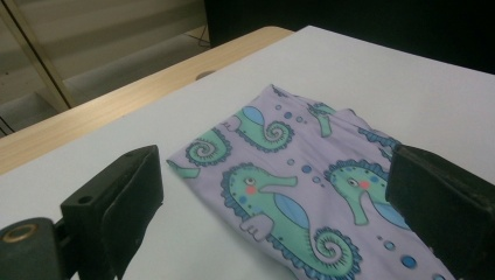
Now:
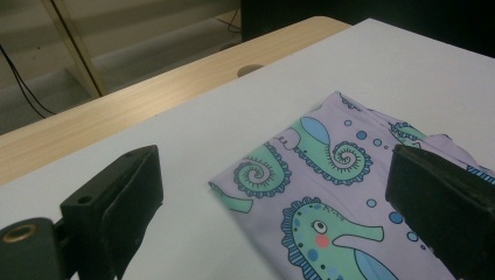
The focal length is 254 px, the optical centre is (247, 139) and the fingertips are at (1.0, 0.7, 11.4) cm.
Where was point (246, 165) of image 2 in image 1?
[195, 144]
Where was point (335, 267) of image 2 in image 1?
[259, 206]
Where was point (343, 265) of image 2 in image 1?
[265, 204]
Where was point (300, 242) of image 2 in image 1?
[234, 192]
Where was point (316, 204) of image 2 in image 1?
[249, 167]
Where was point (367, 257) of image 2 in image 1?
[283, 197]
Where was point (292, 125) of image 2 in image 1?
[235, 113]
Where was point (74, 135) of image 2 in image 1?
[51, 140]
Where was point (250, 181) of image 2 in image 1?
[198, 155]
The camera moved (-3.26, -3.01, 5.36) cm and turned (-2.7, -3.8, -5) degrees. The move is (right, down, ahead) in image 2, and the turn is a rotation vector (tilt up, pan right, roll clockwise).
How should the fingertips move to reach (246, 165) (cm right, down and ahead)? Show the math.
Same point in image 1: (195, 144)
Lens distortion: small
Corrected for the turn = (195, 144) rotated by (2.7, 3.8, 5) degrees = (213, 128)
Parallax in y = 128 - 165 = -37 px
Pixels from centre = 128 - 139 = -11 px
Depth = (focal length * move down - pixels from centre * move ahead) / parallax = (254 * (-3.01) - (-11) * 5.36) / (-37) = (-764.54 - (-58.96)) / (-37) = -705.58 / (-37) = 19.1 cm
Right of the camera = (x - centre x) * depth / focal length = (246 - 247) * 19.1 / 254 = -0.1 cm
Down from the camera = (y - centre y) * depth / focal length = (165 - 139) * 19.1 / 254 = 2.0 cm
From the fingertips = (right, down, depth) - fingertips = (-0.1, 2.0, 19.1) - (1.0, 0.7, 11.4) = (-1.1, 1.3, 7.7) cm
Would the fingertips close on that exact spot? no
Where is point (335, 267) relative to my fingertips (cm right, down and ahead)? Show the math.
Same point in image 1: (259, 206)
Lens distortion: small
Corrected for the turn = (259, 206) rotated by (2.7, 3.8, 5) degrees = (270, 195)
Parallax in y = 195 - 267 = -72 px
Pixels from centre = 195 - 139 = 56 px
Depth = (focal length * move down - pixels from centre * move ahead) / parallax = (254 * (-3.01) - 56 * 5.36) / (-72) = (-764.54 - 300.16) / (-72) = -1064.7 / (-72) = 14.8 cm
Right of the camera = (x - centre x) * depth / focal length = (335 - 247) * 14.8 / 254 = 5.1 cm
Down from the camera = (y - centre y) * depth / focal length = (267 - 139) * 14.8 / 254 = 7.5 cm
From the fingertips = (right, down, depth) - fingertips = (5.1, 7.5, 14.8) - (1.0, 0.7, 11.4) = (4.1, 6.8, 3.4) cm
Would the fingertips close on that exact spot? no
